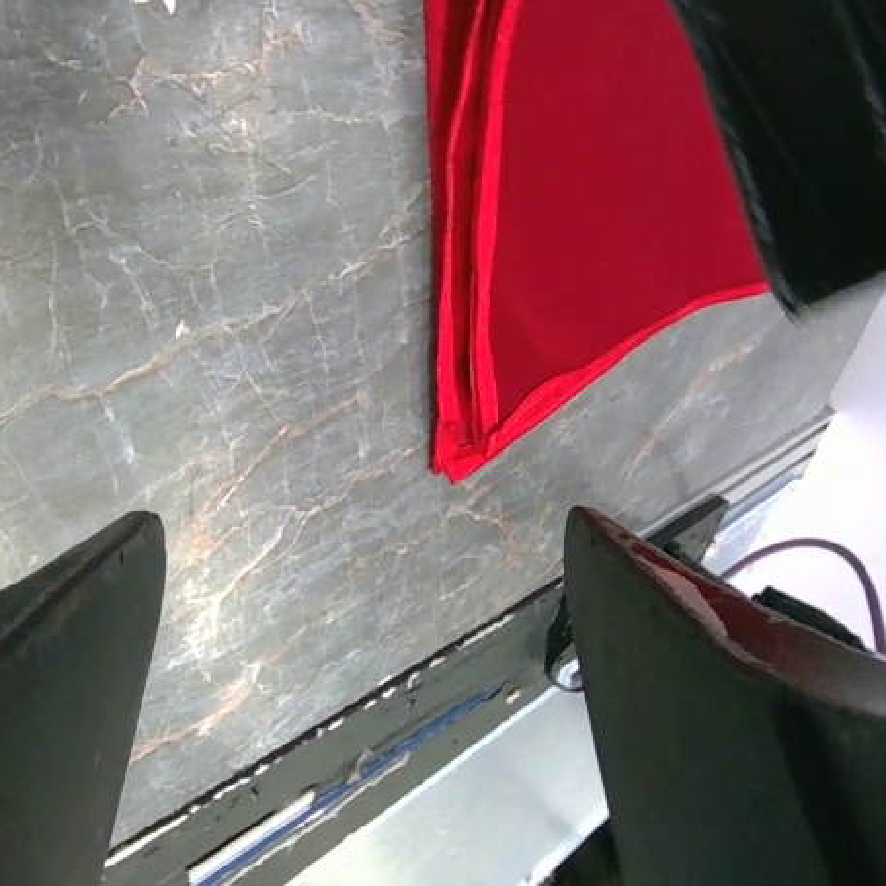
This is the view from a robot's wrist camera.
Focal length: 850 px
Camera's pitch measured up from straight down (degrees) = 60°
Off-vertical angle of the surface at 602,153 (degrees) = 89°
